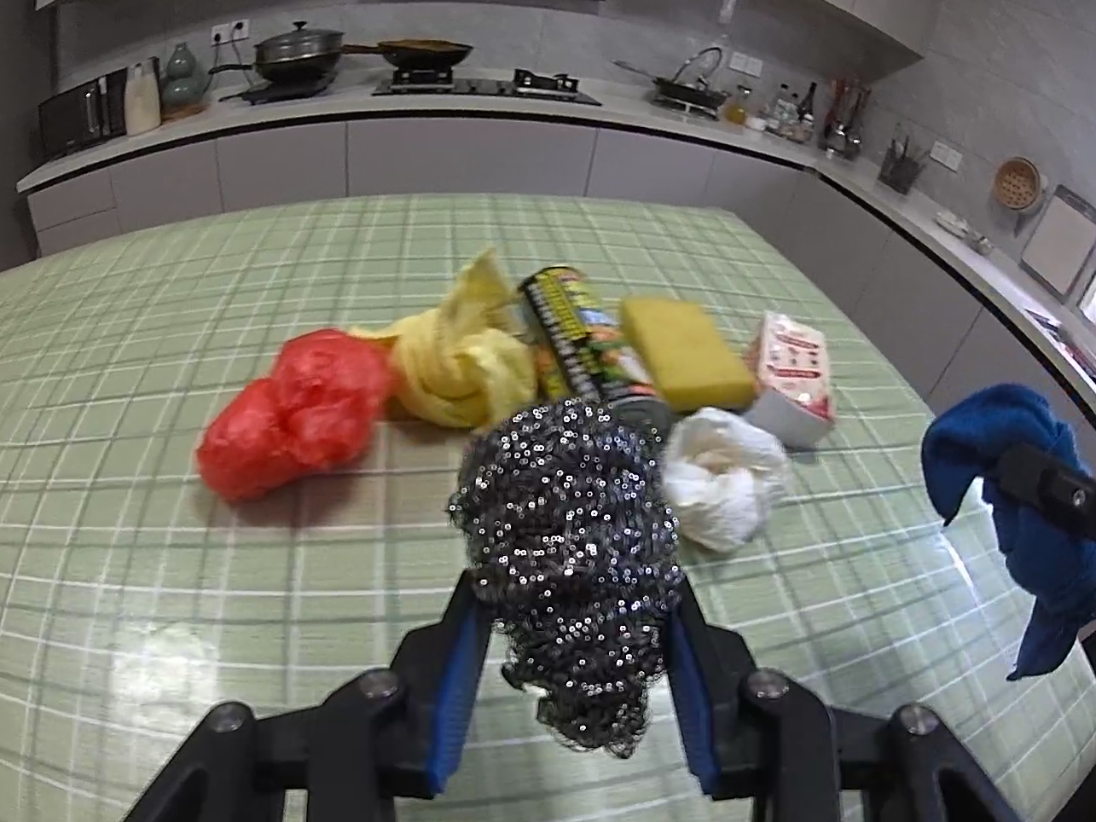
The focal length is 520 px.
Prompt: To drop the white crumpled wad out of the shot soonest, which way should the camera pan, left or right?
Response: left

Prompt: Suppose someone pokes the white crumpled wad so it slides right in the picture; does it go toward the centre or away from the centre of the frame?
Response: away from the centre

Prompt: If the steel wool scrubber and the yellow sponge swapped places, would the steel wool scrubber look bigger to the camera afterward?
Response: no

